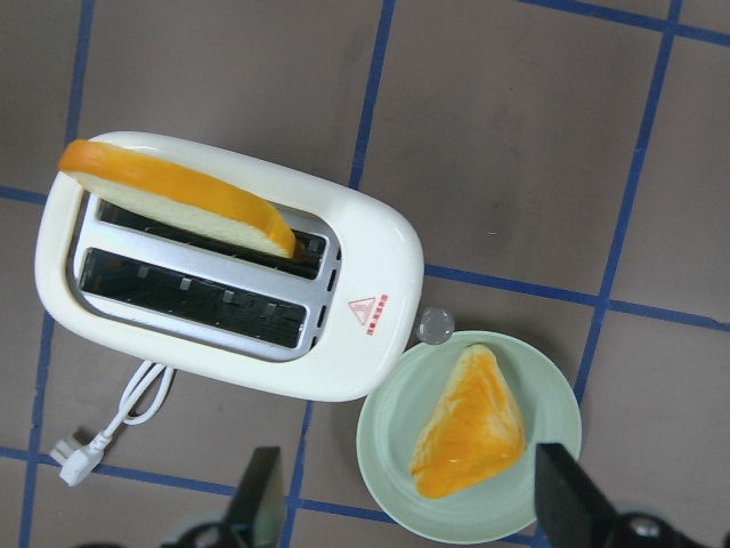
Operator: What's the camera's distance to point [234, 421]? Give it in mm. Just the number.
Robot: 489
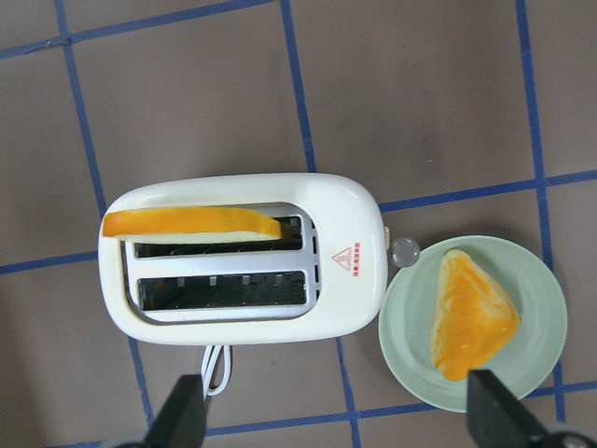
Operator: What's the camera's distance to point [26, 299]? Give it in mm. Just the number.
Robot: 522
